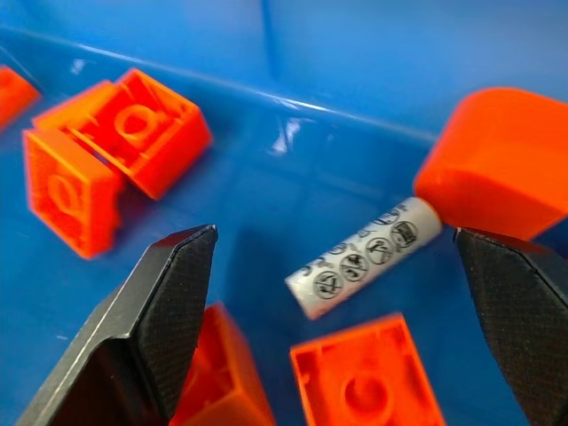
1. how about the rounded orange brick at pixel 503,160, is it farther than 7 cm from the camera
Yes.
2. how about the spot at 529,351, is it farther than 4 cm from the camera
Yes.
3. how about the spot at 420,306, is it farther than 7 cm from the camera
Yes.
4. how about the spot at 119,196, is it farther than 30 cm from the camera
No.
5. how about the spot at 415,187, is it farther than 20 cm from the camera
No.
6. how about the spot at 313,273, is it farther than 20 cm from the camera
No.
